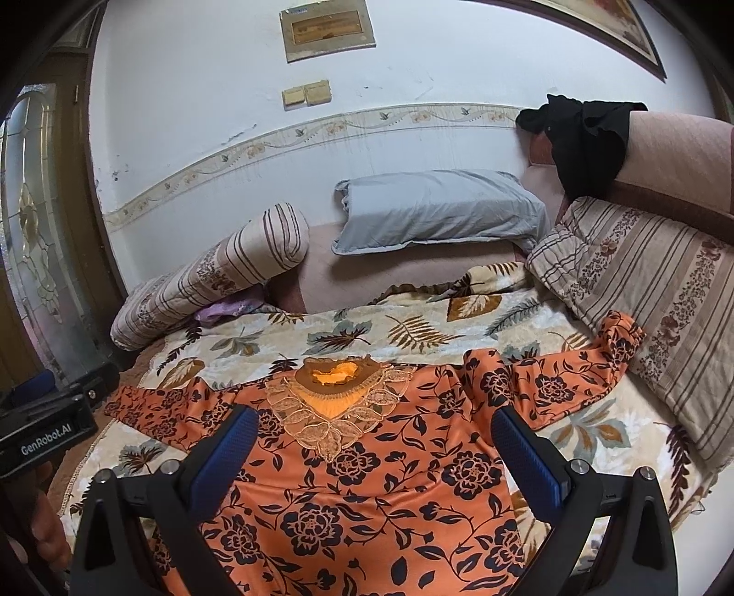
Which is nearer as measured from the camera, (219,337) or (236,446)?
(236,446)

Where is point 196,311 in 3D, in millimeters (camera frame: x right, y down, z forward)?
(-503, -33, 696)

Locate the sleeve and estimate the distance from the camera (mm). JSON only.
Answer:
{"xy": [574, 376], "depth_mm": 397}

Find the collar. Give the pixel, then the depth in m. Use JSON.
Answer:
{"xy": [335, 394], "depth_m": 0.482}

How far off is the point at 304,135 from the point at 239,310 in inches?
25.49

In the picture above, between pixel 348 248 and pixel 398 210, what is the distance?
0.155m

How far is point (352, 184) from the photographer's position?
2.732ft

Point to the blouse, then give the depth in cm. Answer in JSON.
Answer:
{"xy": [367, 495], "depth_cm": 30.5}

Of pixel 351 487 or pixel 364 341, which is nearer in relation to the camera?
pixel 351 487

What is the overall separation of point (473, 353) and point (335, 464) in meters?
0.279

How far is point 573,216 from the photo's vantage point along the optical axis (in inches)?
24.19

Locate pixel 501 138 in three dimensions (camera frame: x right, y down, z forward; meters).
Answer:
(0.497, -0.707, 0.827)

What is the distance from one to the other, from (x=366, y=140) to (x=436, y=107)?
0.957 feet

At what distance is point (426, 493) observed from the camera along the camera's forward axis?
0.952ft

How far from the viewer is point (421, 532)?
0.801ft

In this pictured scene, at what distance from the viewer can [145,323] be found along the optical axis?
649 millimetres

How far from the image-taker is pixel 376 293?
757 mm

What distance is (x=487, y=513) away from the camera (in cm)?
24.7

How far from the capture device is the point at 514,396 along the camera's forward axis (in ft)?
1.220

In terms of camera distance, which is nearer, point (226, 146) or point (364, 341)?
point (364, 341)

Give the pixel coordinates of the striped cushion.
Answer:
(652,294)
